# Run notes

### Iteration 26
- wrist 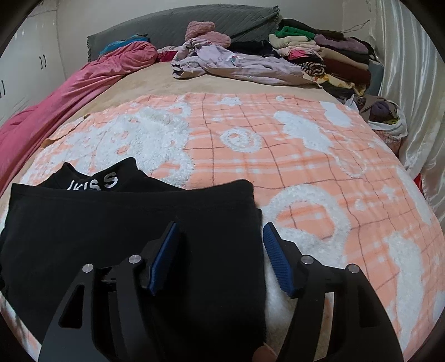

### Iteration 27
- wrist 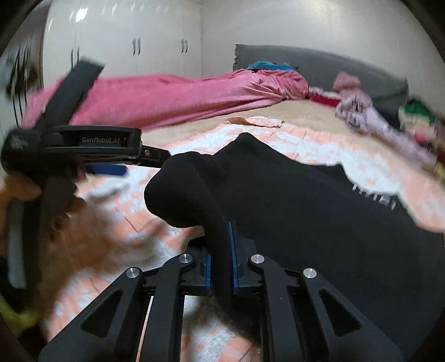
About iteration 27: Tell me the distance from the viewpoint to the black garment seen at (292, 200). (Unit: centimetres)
Approximately 15.8 centimeters.
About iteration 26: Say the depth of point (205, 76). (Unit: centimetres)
Estimated at 56.2 centimeters.
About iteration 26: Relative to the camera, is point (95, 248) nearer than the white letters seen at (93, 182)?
Yes.
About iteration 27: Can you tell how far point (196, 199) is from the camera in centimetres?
Maybe 9.1 centimeters.
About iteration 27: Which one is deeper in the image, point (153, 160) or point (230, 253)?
Point (153, 160) is the farther one.
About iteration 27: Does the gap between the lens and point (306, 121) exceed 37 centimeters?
Yes.
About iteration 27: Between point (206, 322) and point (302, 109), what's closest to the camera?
Point (206, 322), I think.
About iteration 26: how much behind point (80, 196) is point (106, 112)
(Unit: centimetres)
Approximately 23.6 centimeters.
